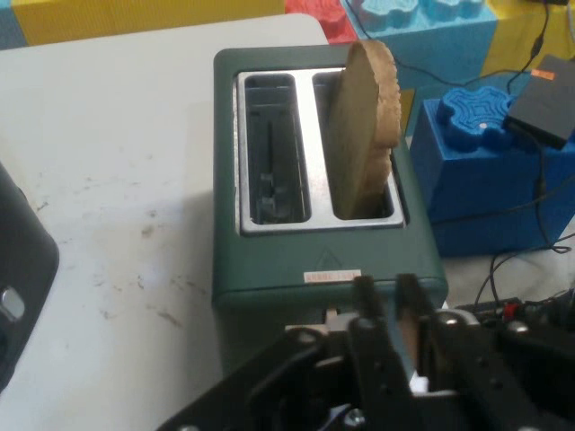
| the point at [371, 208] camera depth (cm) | 33.4 |
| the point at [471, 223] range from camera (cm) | 102.5 |
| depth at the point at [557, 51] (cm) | 119.7 |
